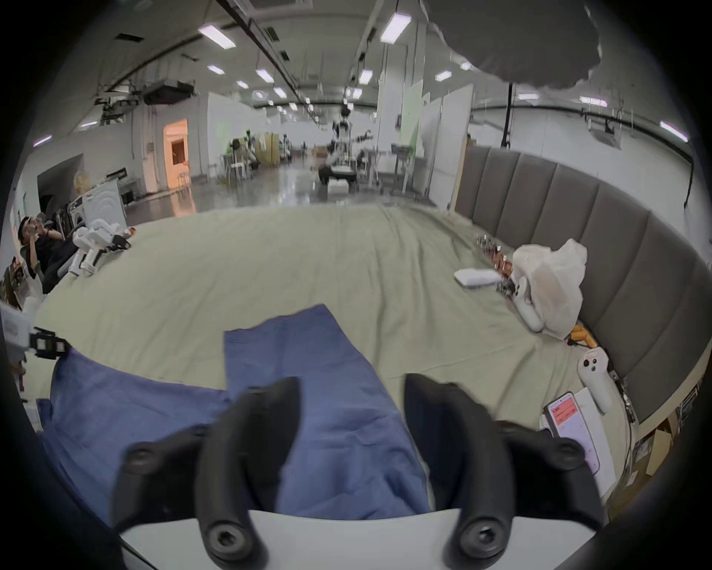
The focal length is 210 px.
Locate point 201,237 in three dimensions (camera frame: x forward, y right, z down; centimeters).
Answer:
(54.2, -49.3, -15.2)

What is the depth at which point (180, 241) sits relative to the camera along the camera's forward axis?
0.53m

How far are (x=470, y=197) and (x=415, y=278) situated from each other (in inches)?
24.76

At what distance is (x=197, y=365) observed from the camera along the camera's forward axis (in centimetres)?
22.1

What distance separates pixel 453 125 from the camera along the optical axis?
78.98 inches

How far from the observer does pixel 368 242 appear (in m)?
0.55

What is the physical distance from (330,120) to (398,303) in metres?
6.96

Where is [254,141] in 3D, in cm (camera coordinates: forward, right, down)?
(504.4, -316.6, -446.0)

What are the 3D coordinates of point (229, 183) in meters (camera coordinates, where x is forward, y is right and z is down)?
(4.134, -3.069, -2.463)

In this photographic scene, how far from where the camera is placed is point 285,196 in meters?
3.02

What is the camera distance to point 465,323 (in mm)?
327

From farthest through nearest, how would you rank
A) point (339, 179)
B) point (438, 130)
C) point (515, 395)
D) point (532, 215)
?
point (339, 179) → point (438, 130) → point (532, 215) → point (515, 395)

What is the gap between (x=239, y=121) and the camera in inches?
177.75

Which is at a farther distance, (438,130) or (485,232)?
(438,130)

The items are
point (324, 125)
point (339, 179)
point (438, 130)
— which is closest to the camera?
point (438, 130)

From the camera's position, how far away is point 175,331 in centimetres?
25.8

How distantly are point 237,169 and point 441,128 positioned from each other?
4.54 meters

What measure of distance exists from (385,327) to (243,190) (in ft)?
13.95

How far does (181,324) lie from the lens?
27.0cm

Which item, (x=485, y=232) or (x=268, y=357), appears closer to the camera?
(x=268, y=357)

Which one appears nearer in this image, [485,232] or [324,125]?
[485,232]

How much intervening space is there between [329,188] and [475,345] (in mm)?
3237

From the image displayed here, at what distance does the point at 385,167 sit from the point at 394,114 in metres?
1.62
